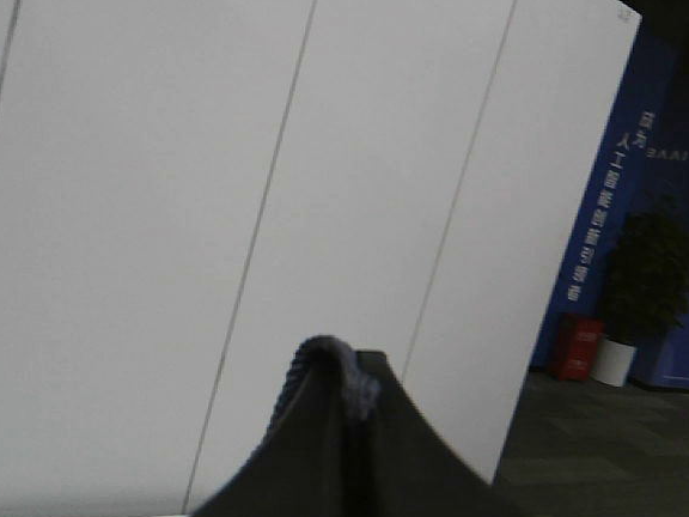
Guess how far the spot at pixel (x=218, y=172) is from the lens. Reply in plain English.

The depth of the spot at pixel (x=218, y=172) is 0.98 m.

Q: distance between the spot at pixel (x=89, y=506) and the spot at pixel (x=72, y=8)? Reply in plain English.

A straight line from the spot at pixel (x=89, y=506) to the spot at pixel (x=72, y=8) would be 0.80 m long.

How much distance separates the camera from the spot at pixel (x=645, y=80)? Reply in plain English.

The spot at pixel (x=645, y=80) has a depth from the camera of 5.04 m.

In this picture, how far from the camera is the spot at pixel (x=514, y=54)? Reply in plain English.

From the viewpoint of this photo, the spot at pixel (x=514, y=54) is 1.21 m away.

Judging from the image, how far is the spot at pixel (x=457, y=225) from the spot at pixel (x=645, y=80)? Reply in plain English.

A straight line from the spot at pixel (x=457, y=225) to the spot at pixel (x=645, y=80) would be 4.68 m long.

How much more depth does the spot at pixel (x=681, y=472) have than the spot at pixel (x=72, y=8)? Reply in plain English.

How much farther the spot at pixel (x=681, y=472) is than the spot at pixel (x=72, y=8) from the camera: 2.93 m.

